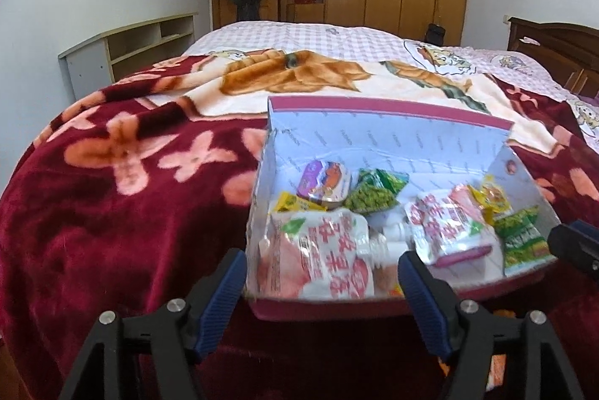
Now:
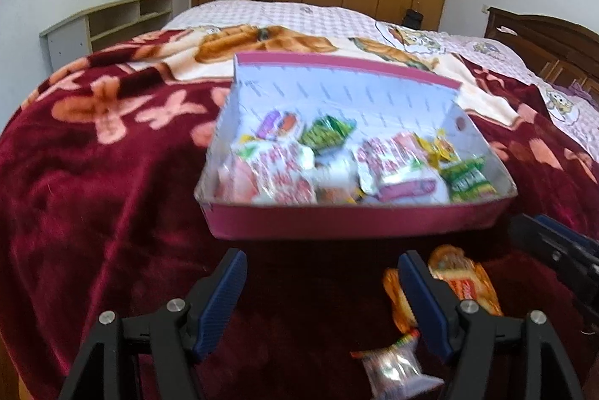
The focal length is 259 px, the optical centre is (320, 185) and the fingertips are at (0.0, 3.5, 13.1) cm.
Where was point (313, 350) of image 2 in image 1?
out of view
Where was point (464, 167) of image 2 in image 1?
[519, 221]
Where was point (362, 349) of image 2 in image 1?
out of view
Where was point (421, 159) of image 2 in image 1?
[479, 220]
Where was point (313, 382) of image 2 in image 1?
out of view
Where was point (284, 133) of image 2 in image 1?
[329, 192]
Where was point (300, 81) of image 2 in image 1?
[345, 128]
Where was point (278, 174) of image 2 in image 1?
[332, 256]
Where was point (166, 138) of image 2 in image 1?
[193, 193]
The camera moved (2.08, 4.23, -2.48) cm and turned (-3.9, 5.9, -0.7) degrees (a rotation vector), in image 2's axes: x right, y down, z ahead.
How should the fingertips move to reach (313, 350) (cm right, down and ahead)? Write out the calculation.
Same point in image 1: out of view, so can't triangulate
Estimated depth ≈ 15.4 cm
Right of the camera ≈ -0.5 cm
Down from the camera ≈ 11.5 cm
From the fingertips = (right, down, depth) - fingertips = (-0.5, 11.5, 15.4) - (0.0, 3.5, 13.1) = (-0.5, 8.0, 2.3) cm
Between the fingers? no
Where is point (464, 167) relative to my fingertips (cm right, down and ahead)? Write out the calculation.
Same point in image 1: (519, 221)
Lens distortion: too large to triangulate
Estimated depth ≈ 23.8 cm
Right of the camera ≈ 15.0 cm
Down from the camera ≈ -1.9 cm
From the fingertips = (right, down, depth) - fingertips = (15.0, -1.9, 23.8) - (0.0, 3.5, 13.1) = (15.0, -5.4, 10.7) cm
Between the fingers? no
